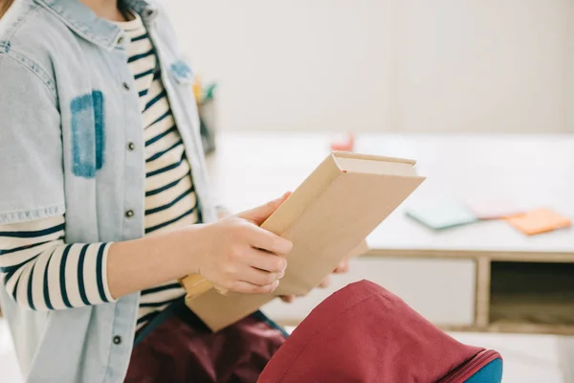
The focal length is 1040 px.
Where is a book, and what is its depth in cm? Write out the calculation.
Pixel: (318, 229)
Edges: (203, 321), (411, 160)
Apparent span = sqrt((411 - 203)**2 + (321 - 160)**2) = 263 px
Real span ~ 22.9 cm
Depth = focal length * real span / apparent span = 1040 * 22.9 / 263 = 90.6 cm
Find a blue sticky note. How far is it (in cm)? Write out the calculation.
Pixel: (441, 214)
Edges: (406, 213), (477, 218)
Apparent span = sqrt((477 - 406)**2 + (218 - 213)**2) = 71 px
Real span ~ 9.6 cm
Depth = focal length * real span / apparent span = 1040 * 9.6 / 71 = 140.6 cm
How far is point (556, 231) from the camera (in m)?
1.348
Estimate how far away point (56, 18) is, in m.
0.956
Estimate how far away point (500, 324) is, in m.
1.351
